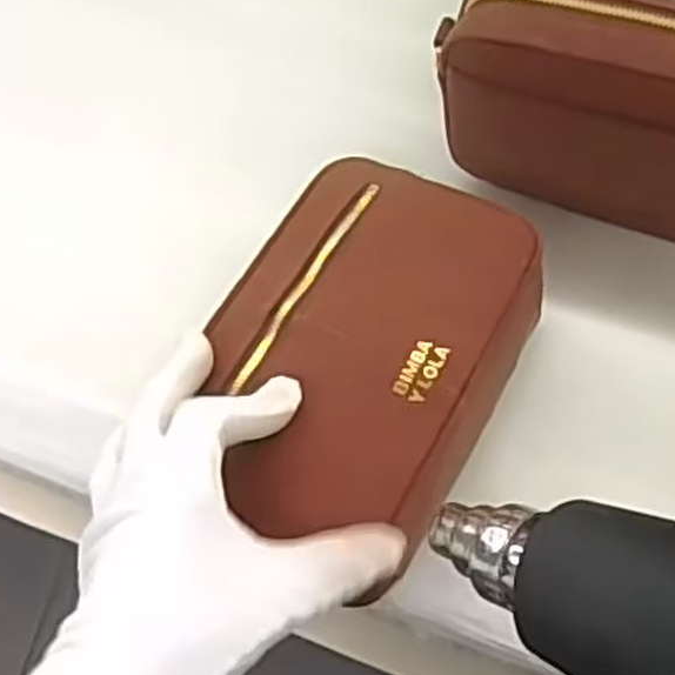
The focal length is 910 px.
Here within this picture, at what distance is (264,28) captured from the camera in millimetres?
737

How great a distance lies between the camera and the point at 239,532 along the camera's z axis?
343mm

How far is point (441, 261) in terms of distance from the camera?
1.332 feet

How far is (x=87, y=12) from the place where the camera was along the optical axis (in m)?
0.719

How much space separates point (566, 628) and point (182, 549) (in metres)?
0.141

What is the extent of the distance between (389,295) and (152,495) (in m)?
0.132

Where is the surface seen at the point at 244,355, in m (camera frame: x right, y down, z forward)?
(-0.039, 0.008, 0.407)

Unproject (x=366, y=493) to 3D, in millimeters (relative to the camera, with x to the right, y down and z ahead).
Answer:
(13, 64, 372)

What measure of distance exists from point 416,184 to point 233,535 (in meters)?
0.187

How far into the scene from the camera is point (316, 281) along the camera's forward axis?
1.363ft

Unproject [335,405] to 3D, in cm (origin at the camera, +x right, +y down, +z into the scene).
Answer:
(0.0, 2.9, 38.6)

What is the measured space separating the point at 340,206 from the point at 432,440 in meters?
0.124

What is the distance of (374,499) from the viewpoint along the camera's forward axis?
37.1 cm

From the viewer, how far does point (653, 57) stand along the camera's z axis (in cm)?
37.2

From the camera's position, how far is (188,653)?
1.031ft

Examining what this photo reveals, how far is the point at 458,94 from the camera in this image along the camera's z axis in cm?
43.9

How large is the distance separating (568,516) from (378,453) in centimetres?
10.8
